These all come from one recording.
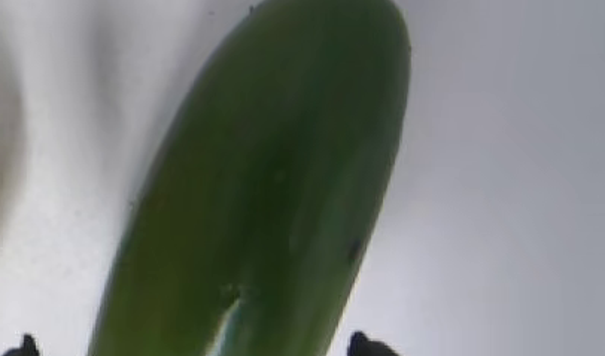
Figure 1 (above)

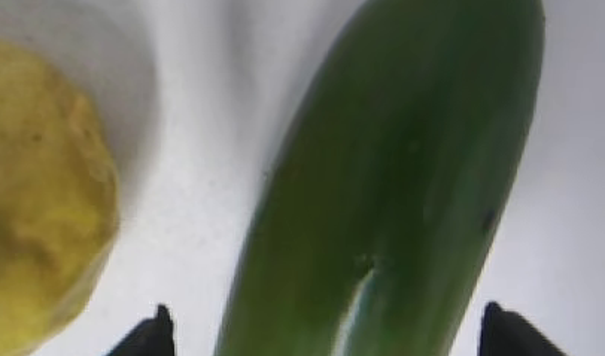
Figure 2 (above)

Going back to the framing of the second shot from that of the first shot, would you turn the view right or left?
left
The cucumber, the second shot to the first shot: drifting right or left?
left
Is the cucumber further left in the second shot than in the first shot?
no
